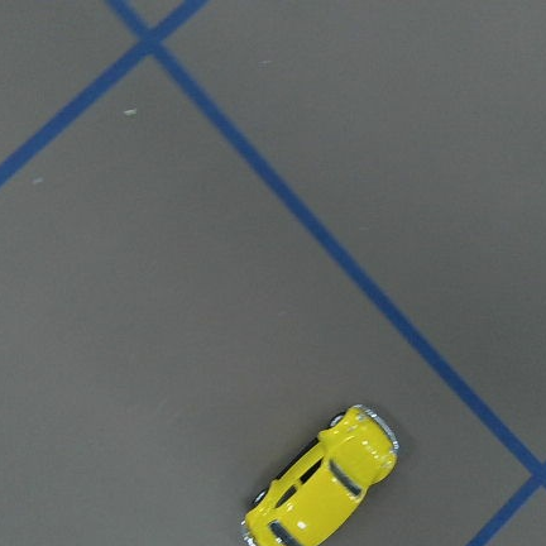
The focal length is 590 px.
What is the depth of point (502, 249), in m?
0.41
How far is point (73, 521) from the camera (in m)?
0.38
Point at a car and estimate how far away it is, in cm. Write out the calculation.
Position in the image: (324, 483)
Edges: (292, 460), (349, 516)
Apparent span = sqrt((349 - 292)**2 + (516 - 460)**2) = 80 px
True span ~ 4.9 cm
Depth = focal length * true span / apparent span = 590 * 4.9 / 80 = 36.1 cm
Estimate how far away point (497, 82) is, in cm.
40.2
